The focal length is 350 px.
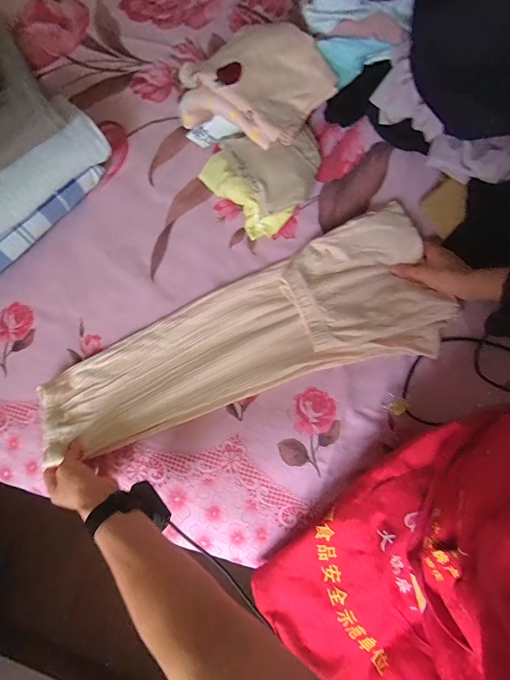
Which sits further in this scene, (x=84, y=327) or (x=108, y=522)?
(x=84, y=327)

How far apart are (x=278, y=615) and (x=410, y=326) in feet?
1.572

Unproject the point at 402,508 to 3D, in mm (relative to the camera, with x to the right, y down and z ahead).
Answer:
(198, 226, 476)

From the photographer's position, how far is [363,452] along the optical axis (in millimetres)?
565

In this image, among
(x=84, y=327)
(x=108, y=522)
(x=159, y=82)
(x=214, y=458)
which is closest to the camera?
(x=108, y=522)

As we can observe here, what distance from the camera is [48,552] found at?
1.103 meters

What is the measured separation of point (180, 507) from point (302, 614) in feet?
0.749

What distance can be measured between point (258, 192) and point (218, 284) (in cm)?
17.3

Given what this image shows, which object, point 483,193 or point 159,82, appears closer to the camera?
point 483,193

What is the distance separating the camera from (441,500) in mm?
422

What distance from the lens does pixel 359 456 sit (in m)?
0.564

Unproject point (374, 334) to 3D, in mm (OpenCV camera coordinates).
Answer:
(193, -10, 575)

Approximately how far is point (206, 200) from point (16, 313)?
404 millimetres

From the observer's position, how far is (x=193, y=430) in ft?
1.891

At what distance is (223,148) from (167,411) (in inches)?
18.99

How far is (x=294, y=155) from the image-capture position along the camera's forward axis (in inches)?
24.84

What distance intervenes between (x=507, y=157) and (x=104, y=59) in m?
0.803

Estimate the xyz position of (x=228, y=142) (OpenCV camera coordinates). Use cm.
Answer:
(-4.8, -35.9, 64.2)

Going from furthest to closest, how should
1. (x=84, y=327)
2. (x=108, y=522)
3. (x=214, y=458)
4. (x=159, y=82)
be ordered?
(x=159, y=82), (x=84, y=327), (x=214, y=458), (x=108, y=522)

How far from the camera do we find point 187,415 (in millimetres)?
566

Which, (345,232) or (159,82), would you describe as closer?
(345,232)

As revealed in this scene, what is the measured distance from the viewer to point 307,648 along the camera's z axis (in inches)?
19.28

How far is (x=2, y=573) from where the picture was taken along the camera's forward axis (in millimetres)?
1018
